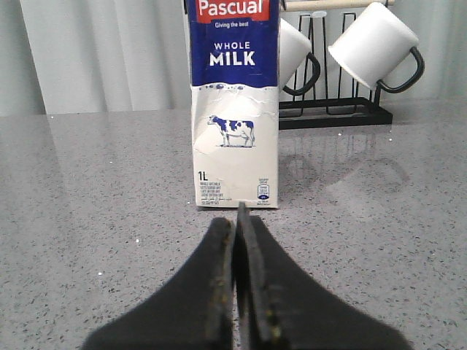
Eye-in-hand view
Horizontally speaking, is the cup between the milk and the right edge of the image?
Yes
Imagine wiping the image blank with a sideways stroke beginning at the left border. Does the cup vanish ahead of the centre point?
No
